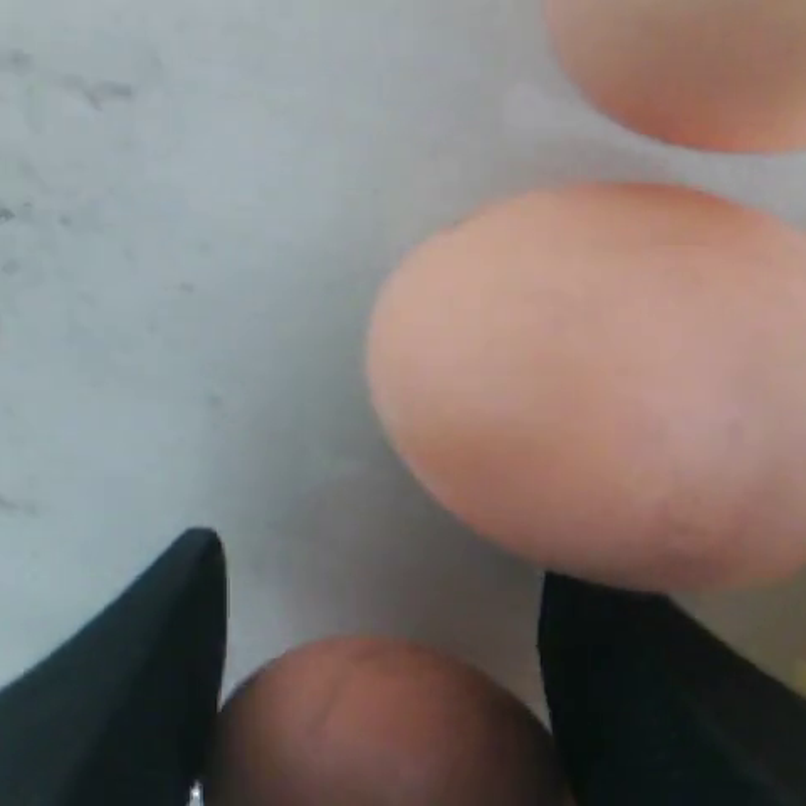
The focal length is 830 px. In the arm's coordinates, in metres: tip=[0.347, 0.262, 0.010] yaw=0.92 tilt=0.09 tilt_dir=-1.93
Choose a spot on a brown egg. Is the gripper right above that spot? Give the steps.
Brown egg: pixel (373, 722)
Going straight down, the gripper lands at: (393, 588)
Gap right in the picture ~ 0.000 m
Gap up in the picture ~ 0.004 m
Picture right, in the arm's axes = (cos(yaw), sin(yaw)) = (cos(0.92), sin(0.92)) = (0.606, 0.796)
Picture up, in the arm's axes = (-sin(yaw), cos(yaw)) = (-0.796, 0.606)
Move = gap right * picture right + gap up * picture up = 0.000 * (0.606, 0.796) + 0.004 * (-0.796, 0.606) = (-0.003, 0.002) m
Target = tip + move = (0.347, 0.262) + (-0.003, 0.002) = (0.344, 0.264) m
Length of the move = sqrt((-0.003)**2 + 0.002**2) = 0.004 m
Lined up (within 0.02 m)? 0.004 < 0.02, so yes
